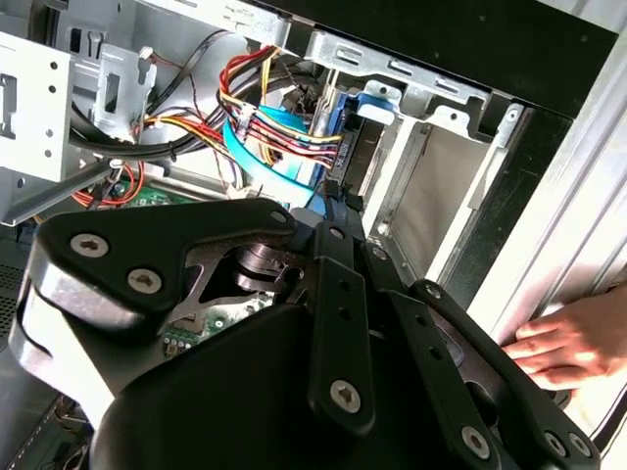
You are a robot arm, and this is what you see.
Q1. How far would I have to move to get from pixel x=480, y=199 to pixel x=480, y=250 in a straight line in centimetres?
A1. Approximately 2.6 cm

Q2. Which has the larger depth value, pixel x=93, y=66 or pixel x=480, y=199?
A2. Pixel x=93, y=66

Q3. How far does the camera sit from pixel x=407, y=153 in centimetres?
A3. Approximately 34.7 cm

Q4. From where the camera stands, is pixel x=480, y=250 or pixel x=41, y=320 closer?
A4. Pixel x=41, y=320

Q5. Estimate how far from the lens pixel x=581, y=240 is. I need it in centimetres.
A5. Approximately 38.8 cm

Q6. Range to pixel x=473, y=174 in centimetres?
A6. Approximately 22.1 cm

